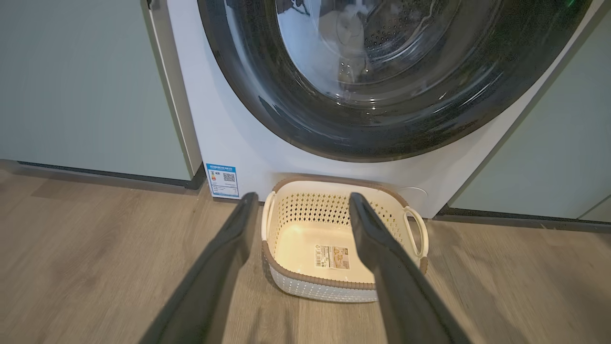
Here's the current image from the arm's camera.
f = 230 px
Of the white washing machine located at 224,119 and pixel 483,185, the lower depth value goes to the white washing machine located at 224,119.
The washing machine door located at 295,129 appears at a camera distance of 40 cm.
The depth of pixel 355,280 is 50 cm.
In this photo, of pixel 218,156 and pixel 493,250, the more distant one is pixel 493,250.
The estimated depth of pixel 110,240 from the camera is 53 cm.
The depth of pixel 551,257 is 61 cm.
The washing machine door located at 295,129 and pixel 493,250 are 63 cm apart.
